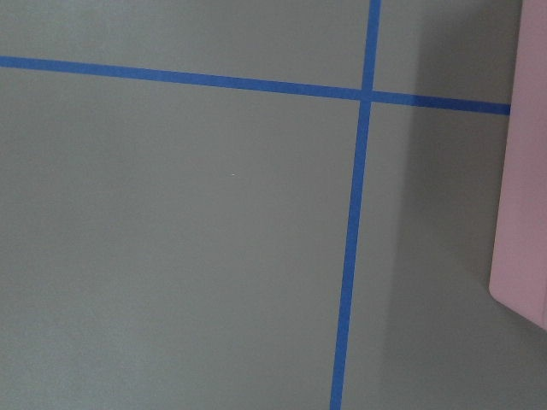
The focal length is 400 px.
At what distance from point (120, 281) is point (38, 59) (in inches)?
8.39

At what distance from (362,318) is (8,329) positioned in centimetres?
31.9

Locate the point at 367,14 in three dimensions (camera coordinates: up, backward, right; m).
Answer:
(0.170, -0.351, 0.083)

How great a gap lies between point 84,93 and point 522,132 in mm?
375

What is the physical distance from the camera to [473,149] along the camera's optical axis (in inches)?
13.79

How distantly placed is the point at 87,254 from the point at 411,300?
0.956 ft

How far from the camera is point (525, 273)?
29.1 centimetres

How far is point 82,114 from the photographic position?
1.167 ft

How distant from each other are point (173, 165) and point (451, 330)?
0.287 metres

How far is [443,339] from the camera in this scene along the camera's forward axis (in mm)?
351

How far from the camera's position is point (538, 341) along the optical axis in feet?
1.148

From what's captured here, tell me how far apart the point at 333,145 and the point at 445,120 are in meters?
0.101

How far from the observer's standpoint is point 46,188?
1.169 ft

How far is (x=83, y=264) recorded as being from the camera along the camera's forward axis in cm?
35.6

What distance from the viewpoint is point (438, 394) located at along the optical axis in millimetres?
352

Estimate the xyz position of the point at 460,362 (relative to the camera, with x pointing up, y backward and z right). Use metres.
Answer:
(-0.138, -0.351, 0.165)

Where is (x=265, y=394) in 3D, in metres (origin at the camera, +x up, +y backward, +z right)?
(-0.167, -0.354, -0.008)

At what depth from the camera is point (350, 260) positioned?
1.157 feet
